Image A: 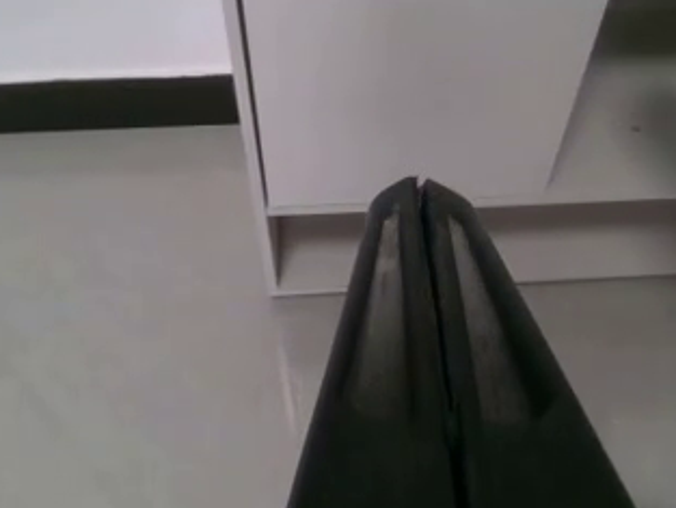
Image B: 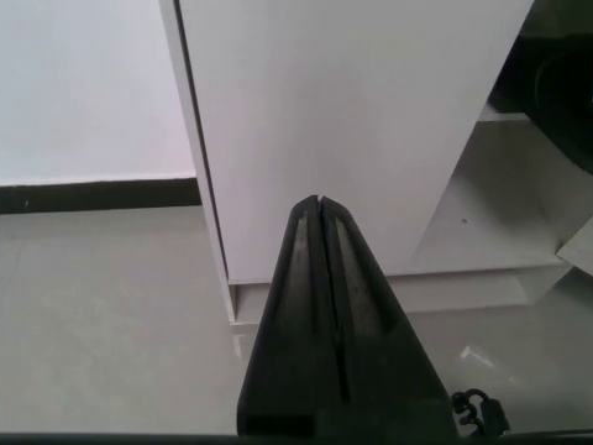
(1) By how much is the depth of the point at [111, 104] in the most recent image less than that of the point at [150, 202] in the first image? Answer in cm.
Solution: 15.8
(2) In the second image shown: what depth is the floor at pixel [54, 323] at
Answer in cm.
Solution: 52.2
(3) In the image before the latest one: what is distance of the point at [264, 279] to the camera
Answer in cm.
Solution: 62.3
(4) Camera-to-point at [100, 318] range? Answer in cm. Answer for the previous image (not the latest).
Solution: 59.9
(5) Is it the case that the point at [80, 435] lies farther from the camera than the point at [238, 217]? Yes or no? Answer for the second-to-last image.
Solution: no
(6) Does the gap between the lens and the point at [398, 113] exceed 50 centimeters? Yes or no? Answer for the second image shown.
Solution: no
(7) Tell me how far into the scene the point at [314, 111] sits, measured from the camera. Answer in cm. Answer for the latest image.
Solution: 28.3
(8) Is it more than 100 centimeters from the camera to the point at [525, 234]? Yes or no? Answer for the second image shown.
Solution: no
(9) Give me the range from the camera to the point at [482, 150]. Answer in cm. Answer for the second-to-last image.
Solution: 48.2
